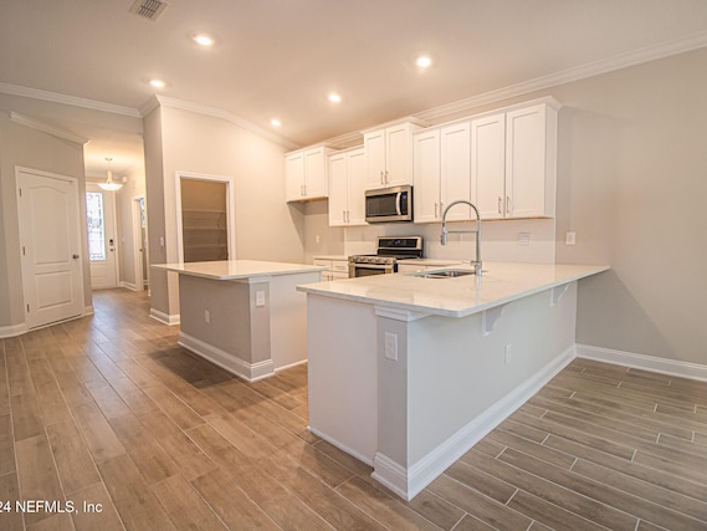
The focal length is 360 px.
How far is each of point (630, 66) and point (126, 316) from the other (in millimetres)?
6846

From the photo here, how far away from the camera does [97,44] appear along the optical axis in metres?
3.54

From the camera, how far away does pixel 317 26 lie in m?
3.15

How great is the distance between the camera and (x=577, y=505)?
1.57 metres

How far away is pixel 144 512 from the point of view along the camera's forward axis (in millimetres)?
1593

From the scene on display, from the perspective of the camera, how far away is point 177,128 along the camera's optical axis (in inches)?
193

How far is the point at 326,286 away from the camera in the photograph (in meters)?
2.07

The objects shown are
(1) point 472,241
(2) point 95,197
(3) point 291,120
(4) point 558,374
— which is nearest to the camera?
(4) point 558,374

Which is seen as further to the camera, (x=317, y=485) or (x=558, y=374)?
(x=558, y=374)

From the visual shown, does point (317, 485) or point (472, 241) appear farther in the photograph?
point (472, 241)

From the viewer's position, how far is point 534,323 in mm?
2731

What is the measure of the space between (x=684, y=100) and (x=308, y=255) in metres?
5.17

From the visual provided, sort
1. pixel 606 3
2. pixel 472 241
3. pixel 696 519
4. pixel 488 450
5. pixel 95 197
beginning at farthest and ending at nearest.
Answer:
1. pixel 95 197
2. pixel 472 241
3. pixel 606 3
4. pixel 488 450
5. pixel 696 519

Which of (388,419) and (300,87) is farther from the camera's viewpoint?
(300,87)

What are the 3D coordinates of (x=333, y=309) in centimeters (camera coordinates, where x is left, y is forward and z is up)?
(11, 201, -24)

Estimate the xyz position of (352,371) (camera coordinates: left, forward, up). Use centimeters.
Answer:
(0, 194, -56)

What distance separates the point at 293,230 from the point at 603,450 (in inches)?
206

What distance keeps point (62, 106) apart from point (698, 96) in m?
6.69

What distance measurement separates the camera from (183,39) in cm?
345

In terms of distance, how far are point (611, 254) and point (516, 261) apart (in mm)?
834

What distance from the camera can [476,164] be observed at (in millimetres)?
3695

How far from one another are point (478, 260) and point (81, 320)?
5.74 meters

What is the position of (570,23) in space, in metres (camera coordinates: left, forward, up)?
(-1.68, 2.76, 1.87)
